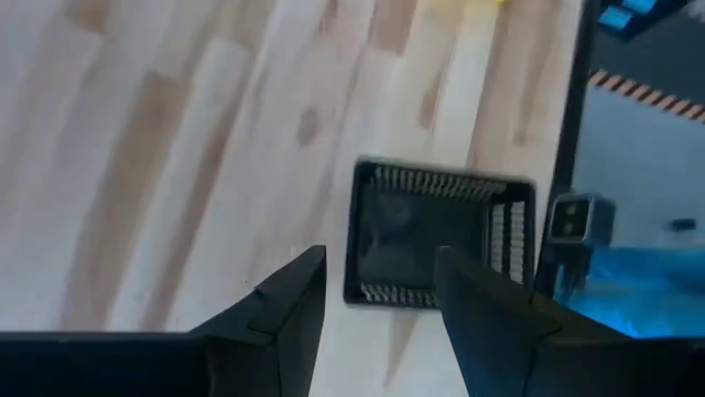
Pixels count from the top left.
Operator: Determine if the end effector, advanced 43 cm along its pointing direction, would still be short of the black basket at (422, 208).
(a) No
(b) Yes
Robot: a
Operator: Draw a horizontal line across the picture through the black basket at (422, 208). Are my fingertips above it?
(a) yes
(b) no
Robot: b
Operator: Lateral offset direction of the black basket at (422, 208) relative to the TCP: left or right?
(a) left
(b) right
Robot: b
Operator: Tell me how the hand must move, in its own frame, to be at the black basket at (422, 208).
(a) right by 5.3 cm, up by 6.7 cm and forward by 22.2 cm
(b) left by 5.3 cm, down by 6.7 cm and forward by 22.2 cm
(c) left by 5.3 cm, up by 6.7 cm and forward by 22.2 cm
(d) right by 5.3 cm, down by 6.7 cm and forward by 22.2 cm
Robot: d
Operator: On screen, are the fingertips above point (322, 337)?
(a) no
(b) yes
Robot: b
